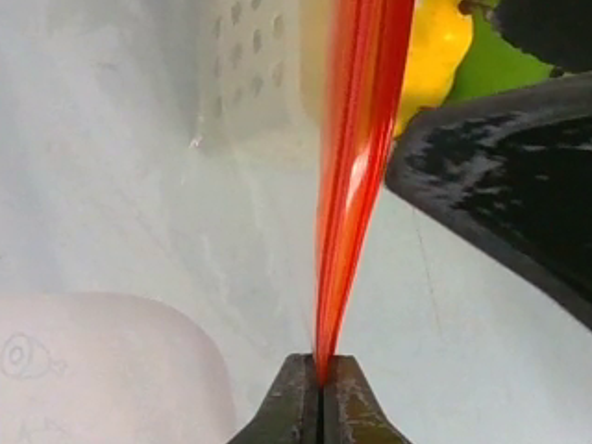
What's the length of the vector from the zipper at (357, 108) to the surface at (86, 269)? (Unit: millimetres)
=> 194 millimetres
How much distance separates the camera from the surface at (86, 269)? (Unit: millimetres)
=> 286 millimetres
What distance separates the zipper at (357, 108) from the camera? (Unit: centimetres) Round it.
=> 11 centimetres
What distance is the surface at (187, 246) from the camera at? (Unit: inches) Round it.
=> 12 inches
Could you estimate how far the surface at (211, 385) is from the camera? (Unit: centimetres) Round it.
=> 31 centimetres
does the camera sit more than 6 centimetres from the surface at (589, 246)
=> Yep
